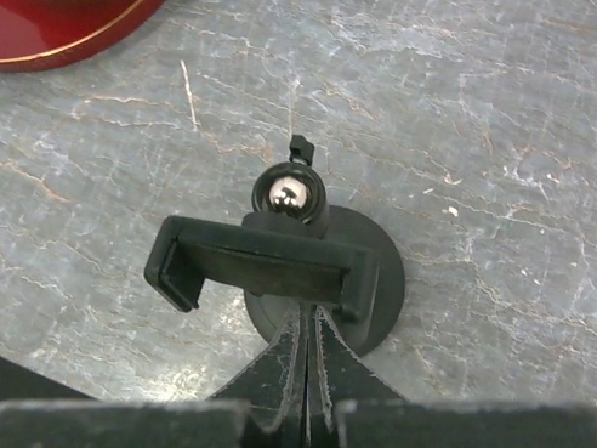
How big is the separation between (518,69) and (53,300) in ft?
1.304

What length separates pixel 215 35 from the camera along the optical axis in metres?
0.414

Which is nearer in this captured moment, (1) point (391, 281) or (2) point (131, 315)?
(1) point (391, 281)

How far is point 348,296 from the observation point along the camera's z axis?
0.467 feet

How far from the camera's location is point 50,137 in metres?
0.404

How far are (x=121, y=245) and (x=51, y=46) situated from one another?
19.5 cm

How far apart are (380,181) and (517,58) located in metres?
0.148

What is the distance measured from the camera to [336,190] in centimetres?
35.7

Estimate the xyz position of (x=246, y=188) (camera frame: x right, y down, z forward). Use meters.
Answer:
(-0.039, -0.027, 0.367)

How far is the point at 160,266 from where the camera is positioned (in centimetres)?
17.8

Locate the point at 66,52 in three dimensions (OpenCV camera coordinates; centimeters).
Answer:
(-19.1, -14.1, 40.3)

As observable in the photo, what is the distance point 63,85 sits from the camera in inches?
16.48

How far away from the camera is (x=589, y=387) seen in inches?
11.52

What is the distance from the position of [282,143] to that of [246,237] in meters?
0.221

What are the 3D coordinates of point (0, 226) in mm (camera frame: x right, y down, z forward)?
(-238, 2, 384)

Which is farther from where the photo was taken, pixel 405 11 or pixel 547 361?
pixel 405 11

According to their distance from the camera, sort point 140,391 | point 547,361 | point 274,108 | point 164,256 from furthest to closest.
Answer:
point 274,108 > point 140,391 > point 547,361 > point 164,256

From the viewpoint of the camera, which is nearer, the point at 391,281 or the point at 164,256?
the point at 164,256

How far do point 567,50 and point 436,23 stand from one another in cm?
10.4

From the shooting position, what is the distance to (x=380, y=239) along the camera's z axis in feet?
1.090

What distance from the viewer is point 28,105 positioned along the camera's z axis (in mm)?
417

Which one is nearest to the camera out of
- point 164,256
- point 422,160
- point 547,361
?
point 164,256

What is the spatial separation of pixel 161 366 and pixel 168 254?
0.184 metres
